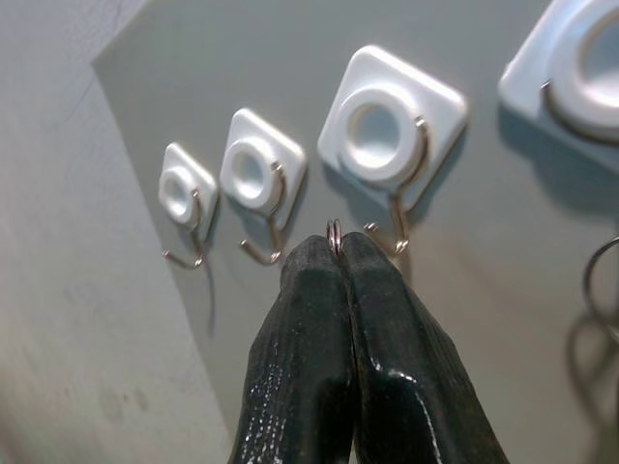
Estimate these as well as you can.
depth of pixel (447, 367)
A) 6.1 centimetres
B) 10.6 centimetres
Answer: A
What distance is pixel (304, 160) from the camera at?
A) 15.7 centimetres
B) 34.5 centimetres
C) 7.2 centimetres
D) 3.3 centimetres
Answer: A
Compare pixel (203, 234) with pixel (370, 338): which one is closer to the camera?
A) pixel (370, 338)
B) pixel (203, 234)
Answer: A
